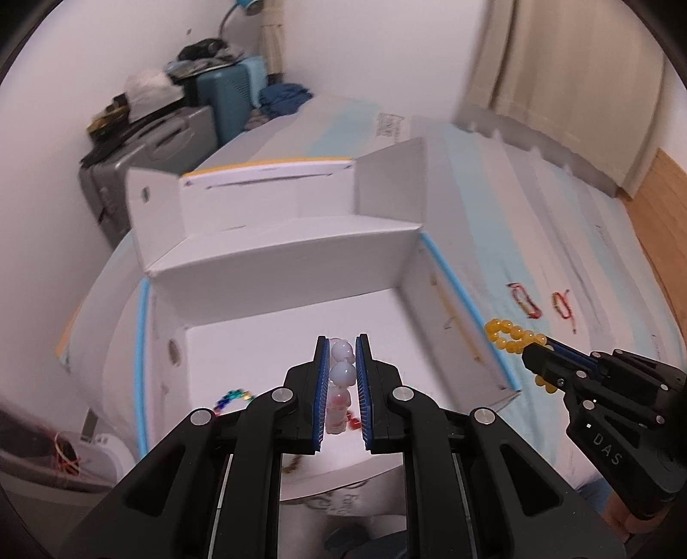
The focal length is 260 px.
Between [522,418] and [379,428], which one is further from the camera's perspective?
[522,418]

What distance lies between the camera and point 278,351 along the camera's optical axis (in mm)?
322

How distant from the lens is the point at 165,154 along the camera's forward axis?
551mm

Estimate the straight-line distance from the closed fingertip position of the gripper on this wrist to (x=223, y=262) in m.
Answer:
0.189

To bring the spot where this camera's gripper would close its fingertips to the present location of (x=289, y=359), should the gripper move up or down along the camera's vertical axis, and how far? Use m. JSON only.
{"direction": "down", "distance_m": 0.062}

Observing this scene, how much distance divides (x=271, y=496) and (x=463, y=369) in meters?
0.293

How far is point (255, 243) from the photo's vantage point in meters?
0.271

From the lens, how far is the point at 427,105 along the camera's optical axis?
97.0cm

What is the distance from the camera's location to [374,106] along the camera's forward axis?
0.965 m

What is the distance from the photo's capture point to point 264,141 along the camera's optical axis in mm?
736

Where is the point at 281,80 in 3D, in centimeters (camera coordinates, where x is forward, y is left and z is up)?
(96.6, 29.0, 96.4)

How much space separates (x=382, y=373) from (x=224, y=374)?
273 millimetres

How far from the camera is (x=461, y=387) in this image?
28.6 cm

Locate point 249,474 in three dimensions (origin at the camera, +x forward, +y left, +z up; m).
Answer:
(0.043, 0.020, -0.041)

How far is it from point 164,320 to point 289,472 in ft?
0.726

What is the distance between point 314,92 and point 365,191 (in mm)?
917

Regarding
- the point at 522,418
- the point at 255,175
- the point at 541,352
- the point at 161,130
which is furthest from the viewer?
the point at 161,130

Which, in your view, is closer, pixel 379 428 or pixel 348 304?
pixel 379 428

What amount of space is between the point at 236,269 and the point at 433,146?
2.803 ft

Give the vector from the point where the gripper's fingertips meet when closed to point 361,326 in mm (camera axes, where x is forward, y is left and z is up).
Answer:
(229, -28, -25)

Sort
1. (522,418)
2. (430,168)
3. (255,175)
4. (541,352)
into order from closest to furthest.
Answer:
(541,352) → (522,418) → (255,175) → (430,168)

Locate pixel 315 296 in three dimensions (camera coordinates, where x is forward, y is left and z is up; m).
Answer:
(0.359, 0.036, -0.019)

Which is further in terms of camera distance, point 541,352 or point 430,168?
point 430,168

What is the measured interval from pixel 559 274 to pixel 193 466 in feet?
2.370

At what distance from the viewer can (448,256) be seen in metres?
0.470

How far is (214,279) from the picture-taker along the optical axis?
0.273 m

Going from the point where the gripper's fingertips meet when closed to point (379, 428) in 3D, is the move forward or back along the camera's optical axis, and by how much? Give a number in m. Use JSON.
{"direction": "back", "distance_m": 0.067}
